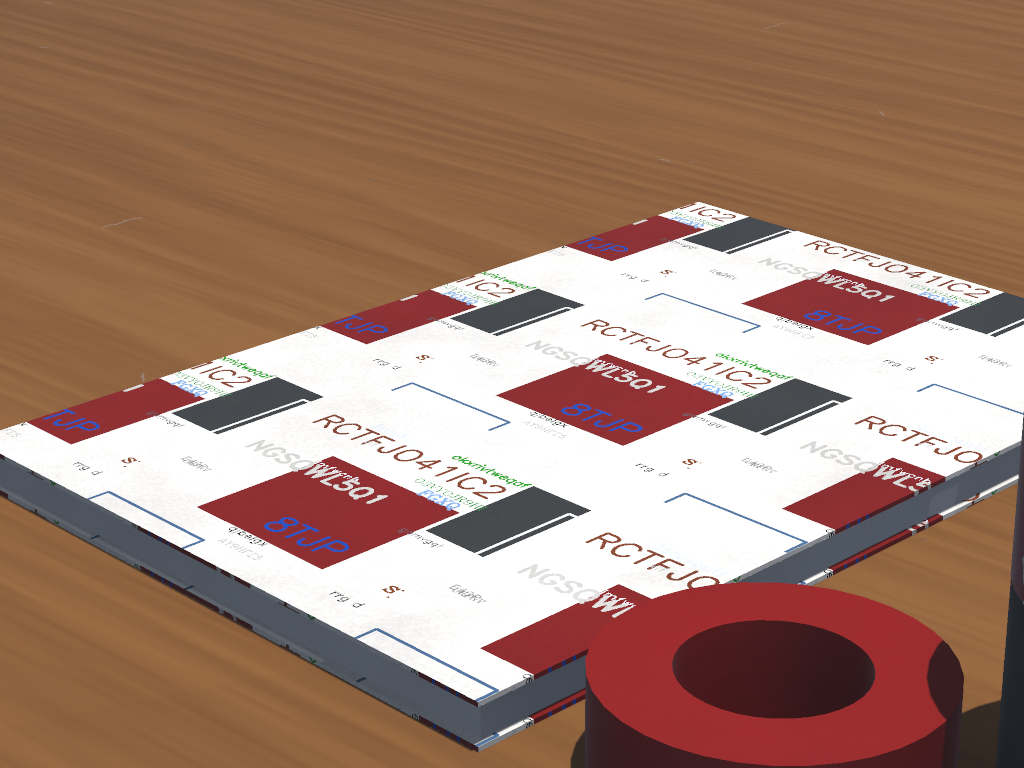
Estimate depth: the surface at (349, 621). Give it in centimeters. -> Its depth is about 42.3 centimeters.
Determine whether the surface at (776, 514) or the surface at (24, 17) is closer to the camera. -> Looks like the surface at (776, 514).
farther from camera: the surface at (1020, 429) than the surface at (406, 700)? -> yes
